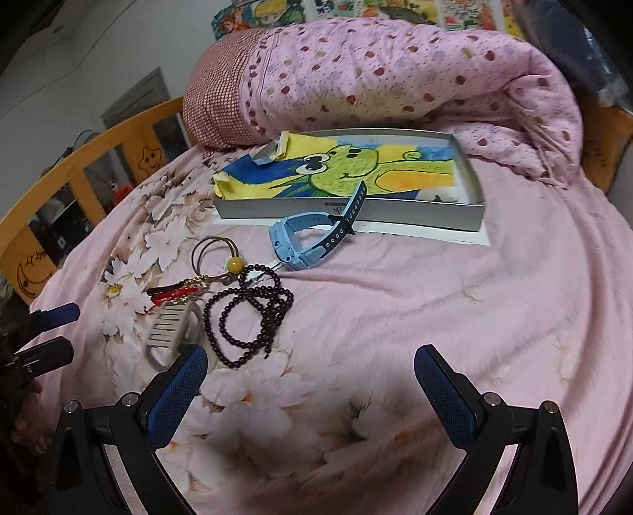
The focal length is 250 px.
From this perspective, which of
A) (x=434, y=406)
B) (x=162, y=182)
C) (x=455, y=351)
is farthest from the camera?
(x=162, y=182)

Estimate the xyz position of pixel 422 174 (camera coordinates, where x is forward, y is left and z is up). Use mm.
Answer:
(329, -156, 125)

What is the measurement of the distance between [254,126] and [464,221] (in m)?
0.468

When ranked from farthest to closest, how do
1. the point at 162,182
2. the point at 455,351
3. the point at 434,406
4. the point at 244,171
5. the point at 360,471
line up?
the point at 162,182 > the point at 244,171 > the point at 455,351 > the point at 360,471 > the point at 434,406

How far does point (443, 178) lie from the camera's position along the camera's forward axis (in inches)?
12.33

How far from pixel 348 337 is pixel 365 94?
389 millimetres

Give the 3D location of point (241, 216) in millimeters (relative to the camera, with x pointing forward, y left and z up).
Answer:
(326, 102, 57)

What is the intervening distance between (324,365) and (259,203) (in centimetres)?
21.1

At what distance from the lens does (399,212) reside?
0.246 meters

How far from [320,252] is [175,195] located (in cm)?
38.9

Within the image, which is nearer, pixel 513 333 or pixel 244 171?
pixel 513 333

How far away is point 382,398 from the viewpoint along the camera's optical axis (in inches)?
5.25

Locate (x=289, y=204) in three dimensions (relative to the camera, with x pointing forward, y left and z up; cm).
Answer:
(28.4, 3.1, 6.1)

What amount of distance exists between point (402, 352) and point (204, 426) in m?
0.150

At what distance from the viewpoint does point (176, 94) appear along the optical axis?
1106 millimetres

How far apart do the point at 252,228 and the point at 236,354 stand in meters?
0.170

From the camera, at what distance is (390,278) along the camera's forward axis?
0.204 m

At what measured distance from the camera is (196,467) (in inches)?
4.25

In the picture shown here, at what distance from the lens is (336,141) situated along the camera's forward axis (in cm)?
44.6

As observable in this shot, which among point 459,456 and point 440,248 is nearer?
point 459,456

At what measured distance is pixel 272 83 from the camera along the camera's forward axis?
420mm

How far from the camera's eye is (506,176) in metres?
0.292

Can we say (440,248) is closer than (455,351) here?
No
